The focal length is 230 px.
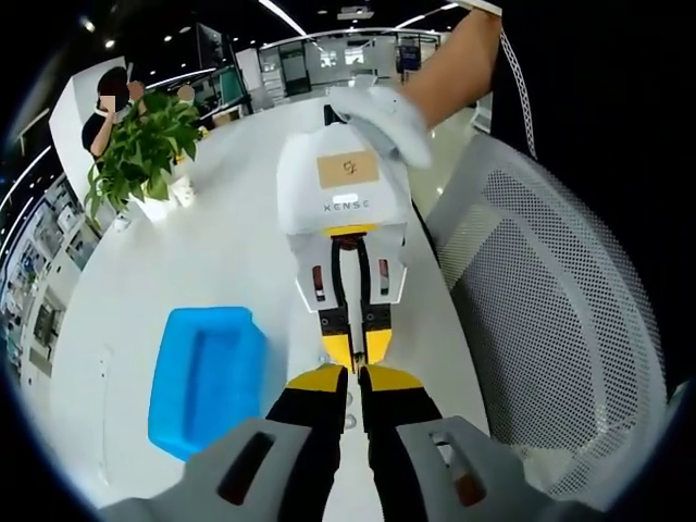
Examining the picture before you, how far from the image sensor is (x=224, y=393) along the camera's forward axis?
0.629 ft

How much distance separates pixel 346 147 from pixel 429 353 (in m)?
0.200

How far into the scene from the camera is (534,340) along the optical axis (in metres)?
0.158

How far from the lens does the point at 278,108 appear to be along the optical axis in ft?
3.970

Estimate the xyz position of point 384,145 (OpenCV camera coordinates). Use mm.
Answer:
(15, -54, 95)

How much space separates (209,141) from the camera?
3.149ft

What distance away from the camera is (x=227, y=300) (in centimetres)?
27.5

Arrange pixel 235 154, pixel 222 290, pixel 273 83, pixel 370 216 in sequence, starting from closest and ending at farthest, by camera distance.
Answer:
pixel 370 216 < pixel 222 290 < pixel 235 154 < pixel 273 83

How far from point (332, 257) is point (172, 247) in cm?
42.0

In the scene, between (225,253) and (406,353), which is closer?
(406,353)

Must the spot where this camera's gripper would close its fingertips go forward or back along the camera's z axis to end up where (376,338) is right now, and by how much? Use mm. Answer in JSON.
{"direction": "forward", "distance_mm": 56}

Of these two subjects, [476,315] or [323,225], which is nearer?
[323,225]

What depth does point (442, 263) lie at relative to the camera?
0.324 meters

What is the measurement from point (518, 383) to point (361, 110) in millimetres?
260

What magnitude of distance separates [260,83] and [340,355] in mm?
6087

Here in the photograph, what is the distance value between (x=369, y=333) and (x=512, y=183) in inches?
8.67

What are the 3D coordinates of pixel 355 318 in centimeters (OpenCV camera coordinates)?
(0.4, 6.1, 24.5)

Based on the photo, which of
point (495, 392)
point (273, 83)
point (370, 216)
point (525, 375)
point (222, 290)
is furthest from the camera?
point (273, 83)

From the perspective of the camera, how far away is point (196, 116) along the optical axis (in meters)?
0.384

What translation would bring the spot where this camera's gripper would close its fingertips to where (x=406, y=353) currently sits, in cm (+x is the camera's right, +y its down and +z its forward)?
(5.1, 3.3, 9.6)

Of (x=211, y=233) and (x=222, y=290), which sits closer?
(x=222, y=290)

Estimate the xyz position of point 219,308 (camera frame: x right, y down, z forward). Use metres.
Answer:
(-0.137, 0.048, 0.206)

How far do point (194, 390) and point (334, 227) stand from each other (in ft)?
0.852

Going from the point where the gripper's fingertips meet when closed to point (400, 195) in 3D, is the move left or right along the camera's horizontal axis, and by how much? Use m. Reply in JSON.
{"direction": "right", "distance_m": 0.018}

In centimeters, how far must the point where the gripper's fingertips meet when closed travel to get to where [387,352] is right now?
10.9

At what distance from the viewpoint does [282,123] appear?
85.8 cm

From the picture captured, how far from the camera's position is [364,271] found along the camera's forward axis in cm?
16.9
